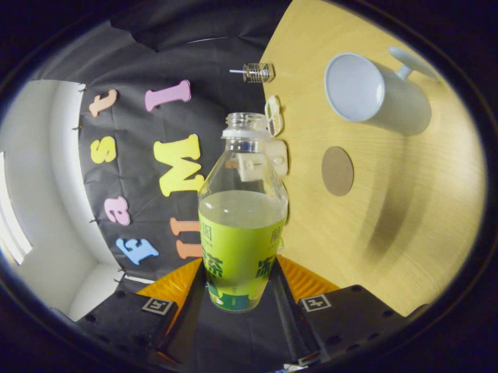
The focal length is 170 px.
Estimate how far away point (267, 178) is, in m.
0.095
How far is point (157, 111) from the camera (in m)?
0.748
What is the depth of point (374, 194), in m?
0.184
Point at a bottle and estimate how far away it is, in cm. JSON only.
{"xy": [242, 195], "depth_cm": 9.0}
